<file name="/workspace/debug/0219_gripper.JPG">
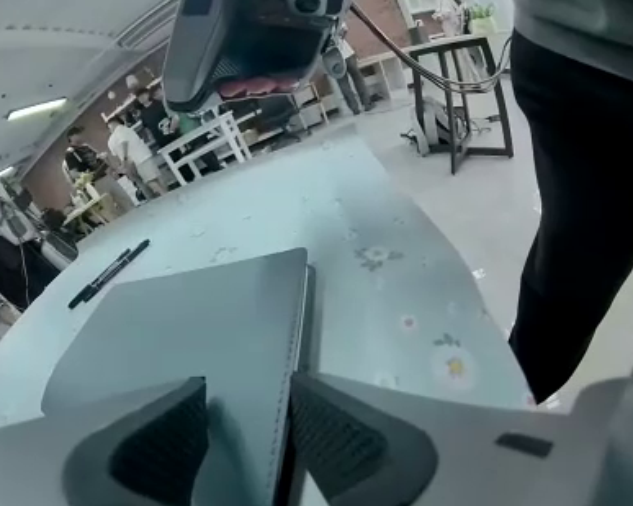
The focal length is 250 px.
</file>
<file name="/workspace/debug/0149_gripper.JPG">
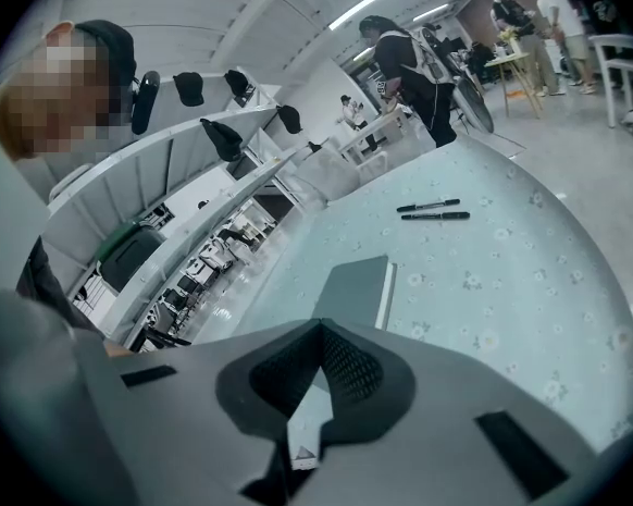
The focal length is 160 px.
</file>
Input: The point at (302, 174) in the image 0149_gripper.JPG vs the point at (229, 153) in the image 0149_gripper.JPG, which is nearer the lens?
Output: Pretty sure it's the point at (229, 153) in the image 0149_gripper.JPG.
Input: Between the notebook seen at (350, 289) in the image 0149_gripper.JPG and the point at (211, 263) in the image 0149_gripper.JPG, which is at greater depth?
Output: The point at (211, 263) in the image 0149_gripper.JPG, I'd say.
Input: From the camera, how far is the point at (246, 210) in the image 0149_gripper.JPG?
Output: The point at (246, 210) in the image 0149_gripper.JPG sits about 3.623 m away.
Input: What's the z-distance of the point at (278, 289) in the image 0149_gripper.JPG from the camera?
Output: I'd estimate 0.516 m.
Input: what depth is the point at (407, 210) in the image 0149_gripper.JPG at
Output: About 0.330 m from the camera.
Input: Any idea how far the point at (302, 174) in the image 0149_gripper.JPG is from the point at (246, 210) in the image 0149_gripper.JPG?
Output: Roughly 3.027 m in a straight line.
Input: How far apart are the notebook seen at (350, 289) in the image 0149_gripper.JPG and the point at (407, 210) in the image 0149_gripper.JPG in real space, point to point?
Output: They're about 0.218 m apart.
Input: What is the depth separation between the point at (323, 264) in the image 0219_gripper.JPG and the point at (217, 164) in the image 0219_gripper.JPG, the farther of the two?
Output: The point at (217, 164) in the image 0219_gripper.JPG sits 2.967 m further back.
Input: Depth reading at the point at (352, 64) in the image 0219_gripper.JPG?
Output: Close to 3.060 m.
